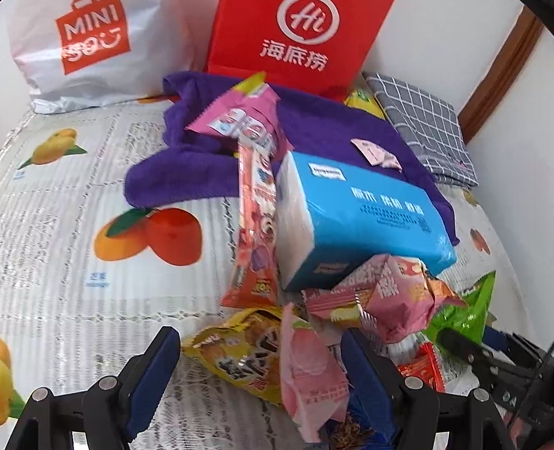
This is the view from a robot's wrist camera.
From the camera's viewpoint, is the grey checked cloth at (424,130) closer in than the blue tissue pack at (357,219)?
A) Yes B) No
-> B
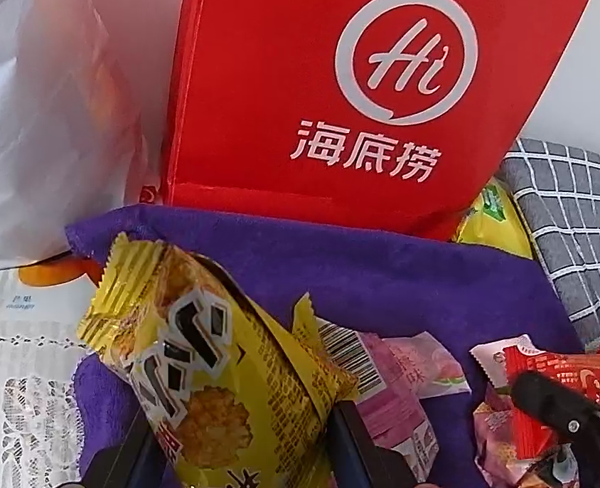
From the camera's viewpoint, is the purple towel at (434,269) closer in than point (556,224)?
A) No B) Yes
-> B
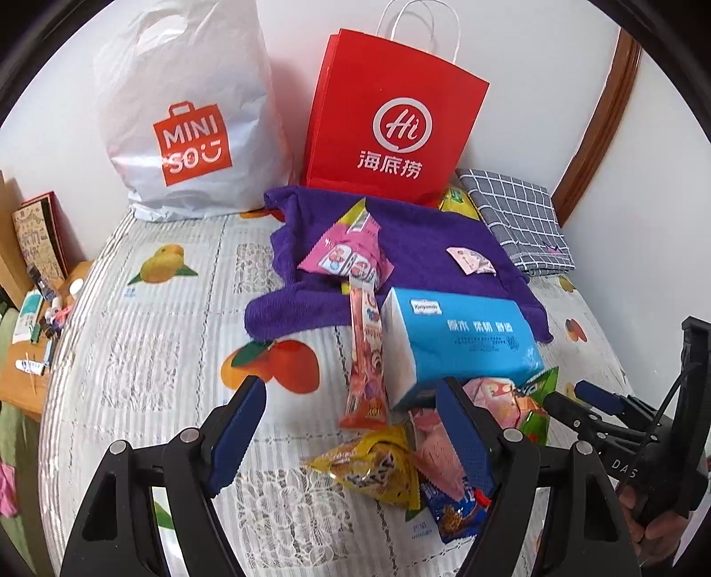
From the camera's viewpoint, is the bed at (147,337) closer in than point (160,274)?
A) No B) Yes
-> B
